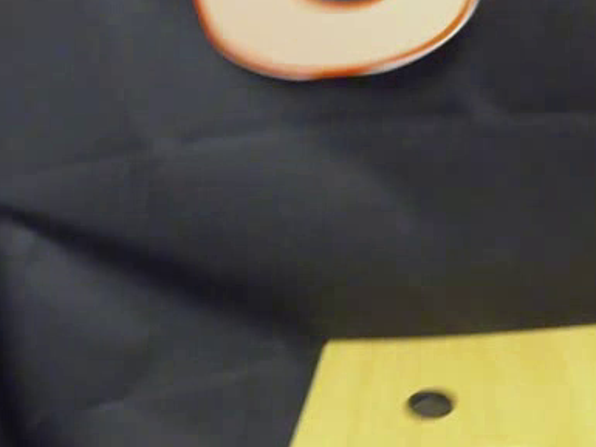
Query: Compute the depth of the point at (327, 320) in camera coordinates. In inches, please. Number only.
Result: 24.8
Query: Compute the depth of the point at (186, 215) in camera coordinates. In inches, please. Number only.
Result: 22.7
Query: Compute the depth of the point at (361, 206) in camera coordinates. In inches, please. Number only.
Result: 21.5
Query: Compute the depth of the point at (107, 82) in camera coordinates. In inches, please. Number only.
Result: 20.2
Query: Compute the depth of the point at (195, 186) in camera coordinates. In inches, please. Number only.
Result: 22.0
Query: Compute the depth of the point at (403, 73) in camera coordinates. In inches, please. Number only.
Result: 18.2
